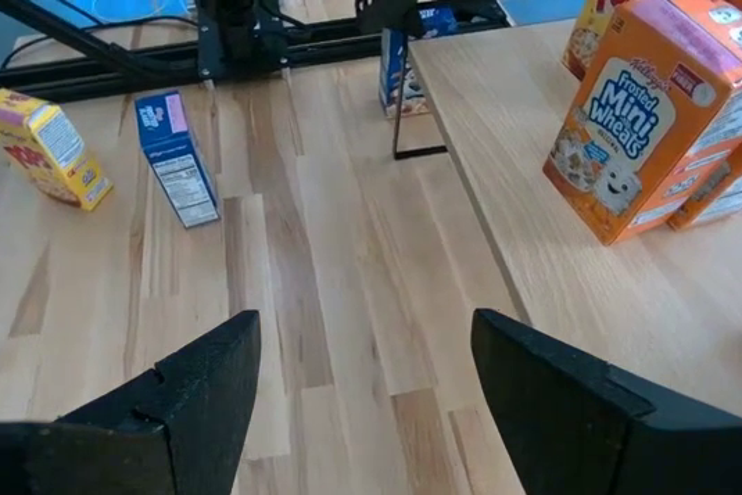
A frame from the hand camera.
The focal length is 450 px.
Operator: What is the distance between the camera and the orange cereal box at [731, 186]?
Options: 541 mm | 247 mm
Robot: 247 mm
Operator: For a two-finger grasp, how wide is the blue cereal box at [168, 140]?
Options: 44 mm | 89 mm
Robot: 44 mm
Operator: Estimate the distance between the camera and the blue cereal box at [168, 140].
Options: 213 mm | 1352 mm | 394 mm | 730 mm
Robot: 394 mm
